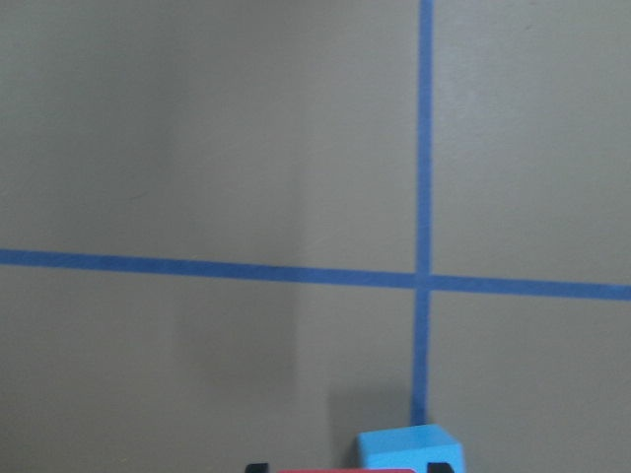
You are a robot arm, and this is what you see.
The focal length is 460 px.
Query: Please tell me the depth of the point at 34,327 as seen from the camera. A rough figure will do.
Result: Maybe 29 centimeters.
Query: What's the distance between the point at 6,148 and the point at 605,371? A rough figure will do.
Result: Somewhere around 42 centimeters.
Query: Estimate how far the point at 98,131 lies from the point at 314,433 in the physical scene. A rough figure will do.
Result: approx 24 centimeters
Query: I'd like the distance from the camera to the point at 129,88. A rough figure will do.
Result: 32 centimeters.
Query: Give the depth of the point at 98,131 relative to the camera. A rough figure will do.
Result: About 31 centimeters.
